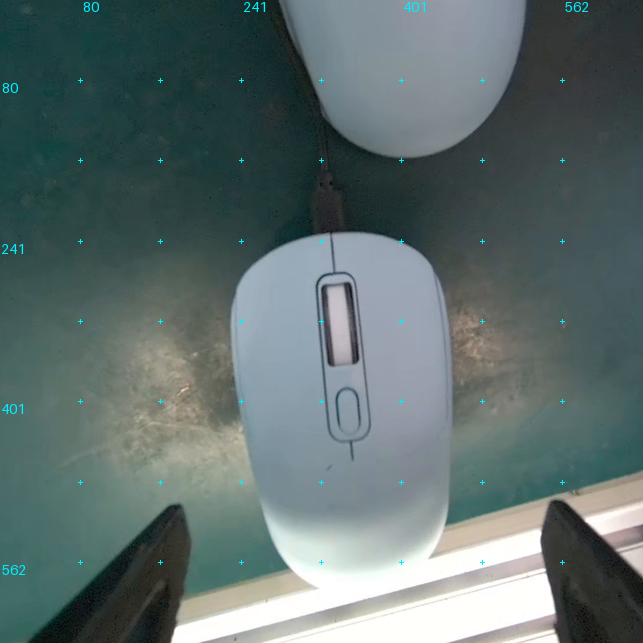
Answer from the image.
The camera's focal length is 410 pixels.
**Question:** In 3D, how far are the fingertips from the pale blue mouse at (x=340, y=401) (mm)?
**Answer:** 30

